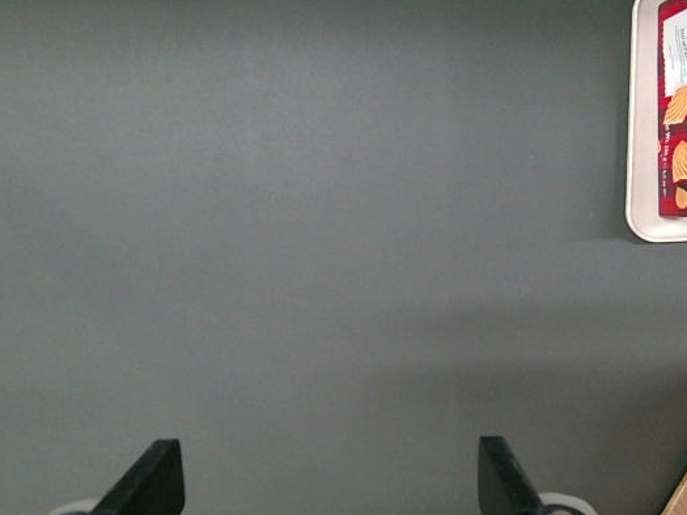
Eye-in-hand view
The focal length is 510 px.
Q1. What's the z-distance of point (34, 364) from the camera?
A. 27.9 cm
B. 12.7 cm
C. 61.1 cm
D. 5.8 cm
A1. C

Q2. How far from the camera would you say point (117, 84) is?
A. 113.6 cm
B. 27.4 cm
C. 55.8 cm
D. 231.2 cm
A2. C

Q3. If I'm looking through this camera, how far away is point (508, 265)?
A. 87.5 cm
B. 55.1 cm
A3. B

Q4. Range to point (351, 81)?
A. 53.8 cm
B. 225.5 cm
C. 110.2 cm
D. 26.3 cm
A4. A

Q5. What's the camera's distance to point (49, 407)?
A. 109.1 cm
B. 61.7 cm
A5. B

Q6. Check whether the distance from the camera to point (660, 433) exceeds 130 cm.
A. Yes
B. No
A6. B

